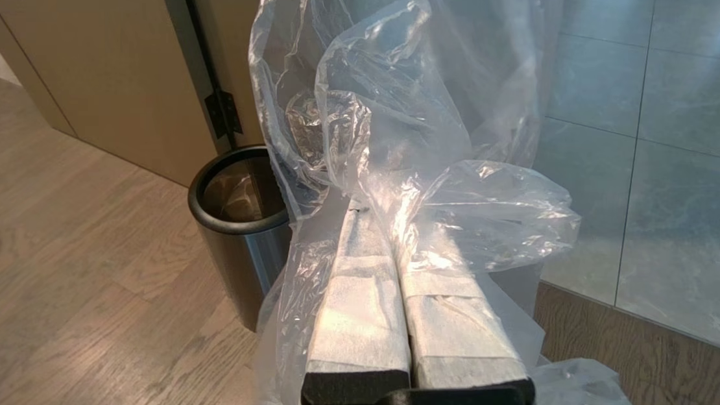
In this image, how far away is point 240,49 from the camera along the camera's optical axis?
2.440 ft

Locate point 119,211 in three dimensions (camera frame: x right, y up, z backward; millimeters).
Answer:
(-618, -23, -1062)

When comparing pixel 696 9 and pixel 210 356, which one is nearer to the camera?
pixel 210 356

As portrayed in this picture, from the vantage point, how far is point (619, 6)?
1.854 metres

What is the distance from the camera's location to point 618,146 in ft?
3.889

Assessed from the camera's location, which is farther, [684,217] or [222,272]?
[684,217]

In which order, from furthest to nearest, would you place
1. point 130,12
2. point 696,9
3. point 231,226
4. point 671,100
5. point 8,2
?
point 696,9 → point 671,100 → point 8,2 → point 130,12 → point 231,226

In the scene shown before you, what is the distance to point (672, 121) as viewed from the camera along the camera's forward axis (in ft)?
4.134

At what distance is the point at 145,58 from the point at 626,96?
1.382 meters

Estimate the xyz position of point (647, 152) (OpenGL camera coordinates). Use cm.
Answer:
(78.4, 13.7, -116.4)

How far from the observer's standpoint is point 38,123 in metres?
1.355

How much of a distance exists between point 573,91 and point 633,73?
263 mm

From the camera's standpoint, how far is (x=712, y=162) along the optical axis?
1.127 m

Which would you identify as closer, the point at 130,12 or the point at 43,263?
the point at 130,12

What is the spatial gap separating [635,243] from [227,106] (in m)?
0.939

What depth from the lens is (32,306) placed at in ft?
2.855

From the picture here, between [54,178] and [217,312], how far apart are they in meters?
0.714

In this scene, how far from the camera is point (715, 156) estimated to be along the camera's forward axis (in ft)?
3.752

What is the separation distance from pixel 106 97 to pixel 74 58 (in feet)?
0.337

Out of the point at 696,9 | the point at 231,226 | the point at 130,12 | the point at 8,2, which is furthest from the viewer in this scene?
the point at 696,9

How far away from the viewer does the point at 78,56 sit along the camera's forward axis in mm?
947

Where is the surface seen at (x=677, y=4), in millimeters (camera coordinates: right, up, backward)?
(1358, 845, -1844)

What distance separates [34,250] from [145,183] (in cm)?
29.8
